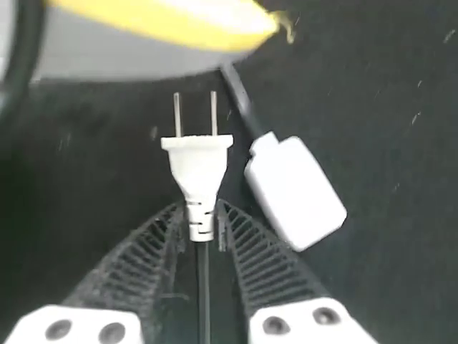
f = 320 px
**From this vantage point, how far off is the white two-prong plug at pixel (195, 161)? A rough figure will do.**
4 inches

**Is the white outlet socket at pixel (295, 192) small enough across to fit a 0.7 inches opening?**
No

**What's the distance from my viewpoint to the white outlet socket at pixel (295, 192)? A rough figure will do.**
6 inches

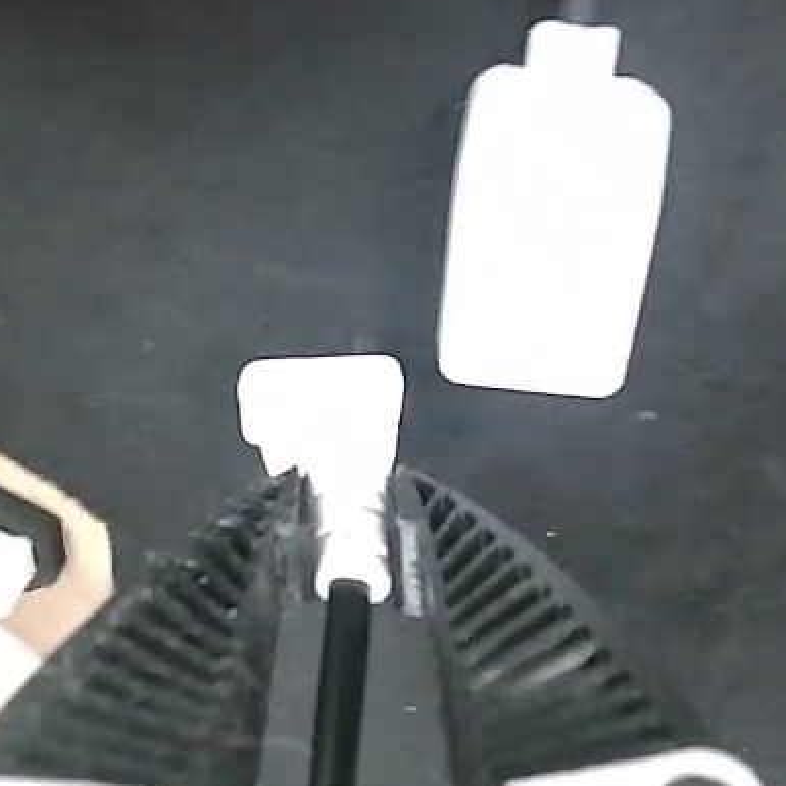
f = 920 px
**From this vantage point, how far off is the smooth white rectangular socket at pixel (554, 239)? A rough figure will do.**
6 inches

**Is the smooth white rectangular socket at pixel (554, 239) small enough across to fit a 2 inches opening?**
Yes

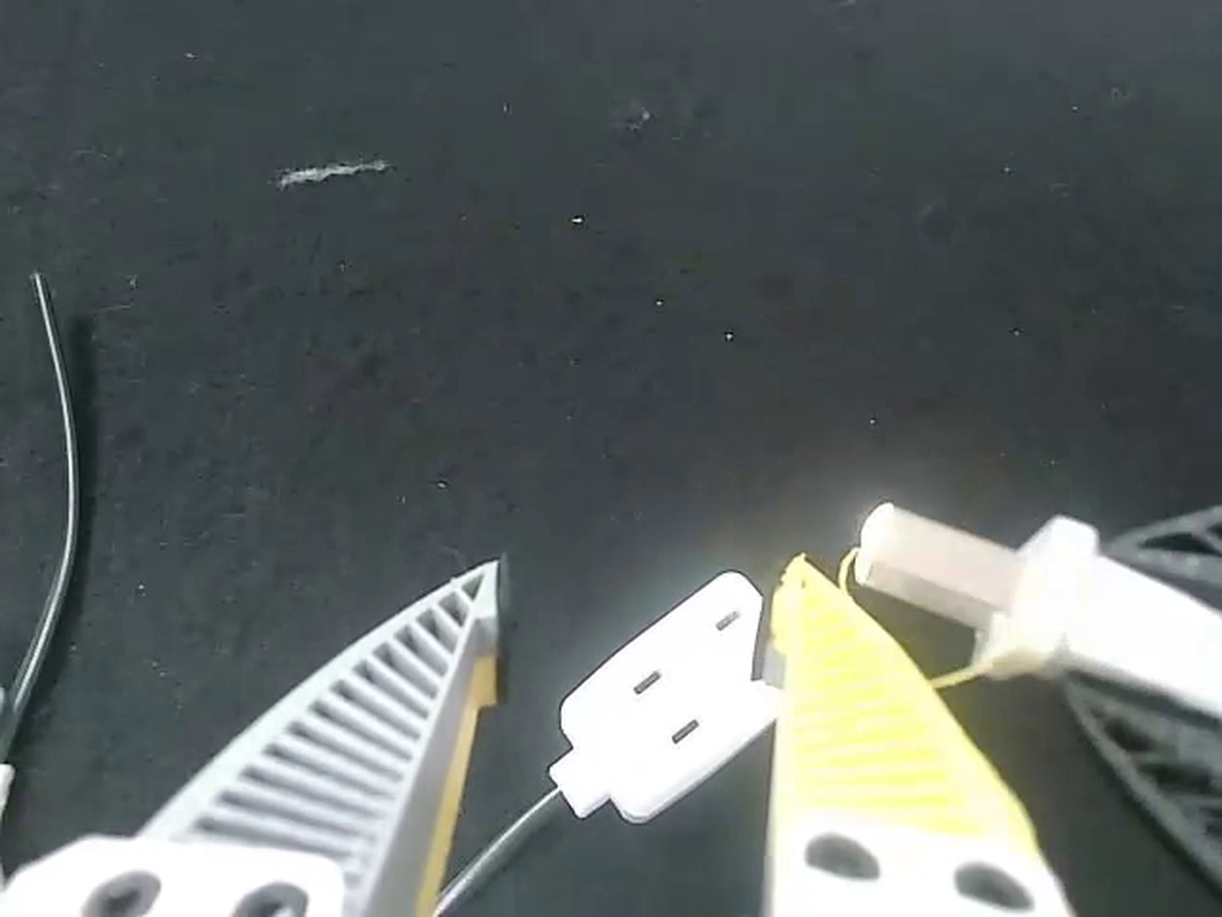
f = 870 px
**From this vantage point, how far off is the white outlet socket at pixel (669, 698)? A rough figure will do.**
7 inches

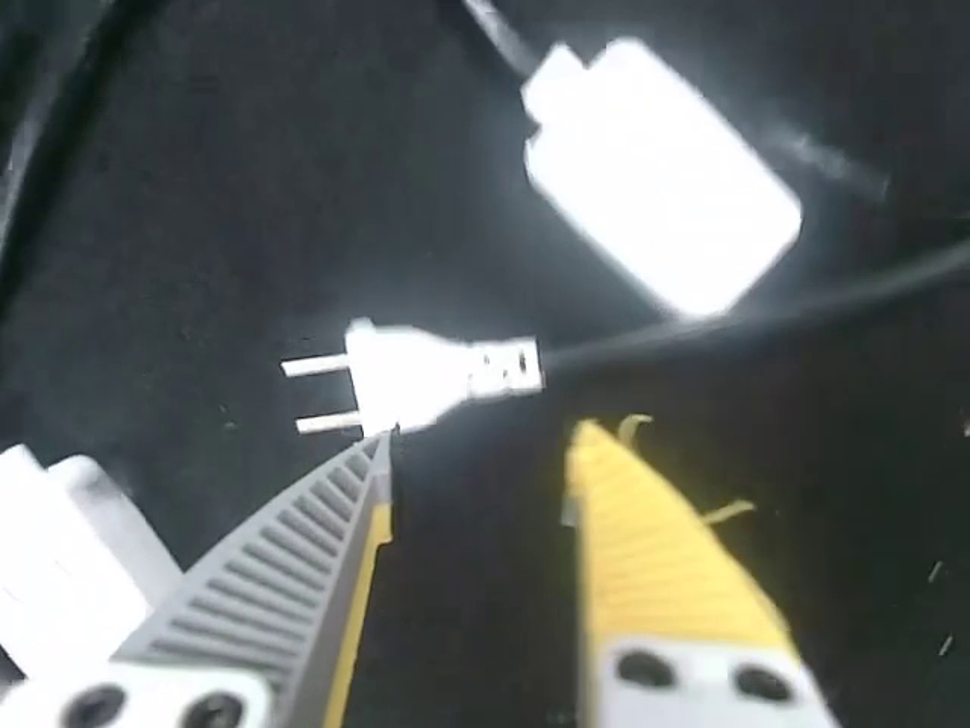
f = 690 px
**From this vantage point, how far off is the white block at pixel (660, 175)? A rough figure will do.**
5 inches

